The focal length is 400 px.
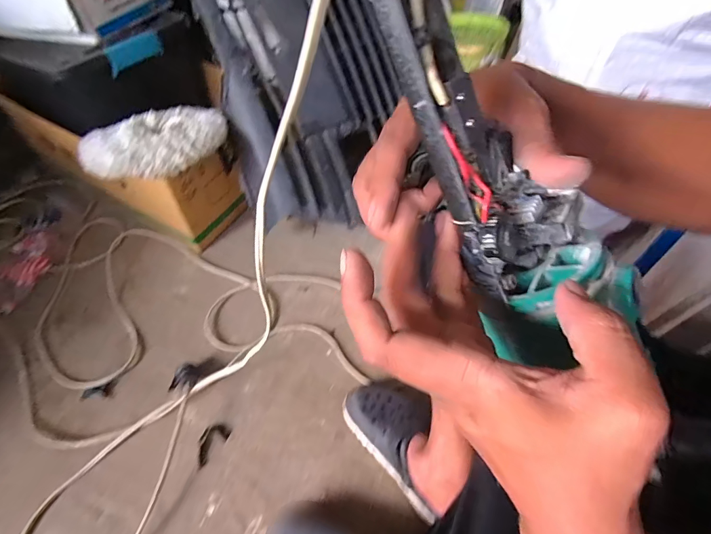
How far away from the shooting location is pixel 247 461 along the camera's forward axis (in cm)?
63.4

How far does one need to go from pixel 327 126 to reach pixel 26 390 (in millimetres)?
700

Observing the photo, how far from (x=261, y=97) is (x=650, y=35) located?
0.564m

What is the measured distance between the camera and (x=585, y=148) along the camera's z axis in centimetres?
29.6

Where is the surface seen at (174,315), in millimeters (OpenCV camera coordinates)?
(-355, 94, 764)

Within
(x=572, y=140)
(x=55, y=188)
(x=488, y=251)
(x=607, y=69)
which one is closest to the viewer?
(x=488, y=251)

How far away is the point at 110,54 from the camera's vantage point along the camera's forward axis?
0.680 m

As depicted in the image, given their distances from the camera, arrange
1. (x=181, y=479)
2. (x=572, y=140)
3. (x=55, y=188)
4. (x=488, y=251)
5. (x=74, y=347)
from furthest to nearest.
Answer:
(x=55, y=188), (x=74, y=347), (x=181, y=479), (x=572, y=140), (x=488, y=251)

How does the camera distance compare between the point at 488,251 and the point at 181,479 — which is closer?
the point at 488,251

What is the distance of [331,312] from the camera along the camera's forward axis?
795 millimetres

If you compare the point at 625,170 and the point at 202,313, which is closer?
the point at 625,170

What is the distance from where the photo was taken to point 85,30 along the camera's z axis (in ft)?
2.221

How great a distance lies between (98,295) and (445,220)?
2.543 feet

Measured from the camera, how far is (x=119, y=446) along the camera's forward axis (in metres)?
0.626

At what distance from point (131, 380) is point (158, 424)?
0.337 feet

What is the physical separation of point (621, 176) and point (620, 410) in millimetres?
222

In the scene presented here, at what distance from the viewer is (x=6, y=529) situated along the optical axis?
567 mm

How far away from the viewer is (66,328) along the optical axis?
28.25 inches

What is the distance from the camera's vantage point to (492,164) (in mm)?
216

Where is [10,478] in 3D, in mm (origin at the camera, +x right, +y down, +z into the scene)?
(-532, 325, 594)

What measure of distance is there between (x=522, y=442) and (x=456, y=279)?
86 mm

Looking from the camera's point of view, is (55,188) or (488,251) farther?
(55,188)

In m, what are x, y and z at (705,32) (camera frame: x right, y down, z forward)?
(0.357, -0.239, 0.417)
